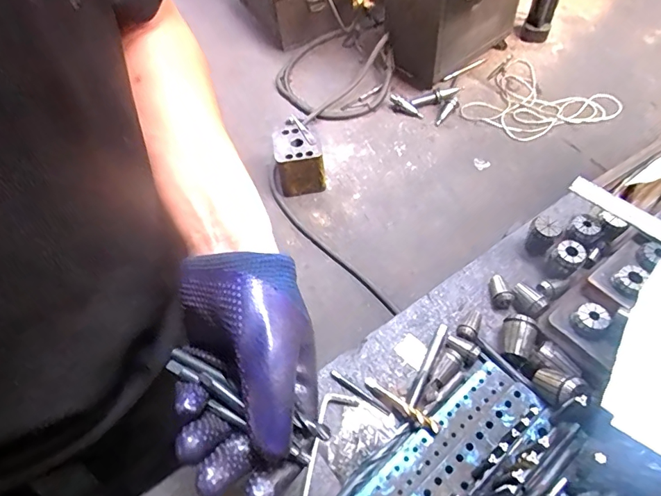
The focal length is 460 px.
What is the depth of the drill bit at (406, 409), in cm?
41.7
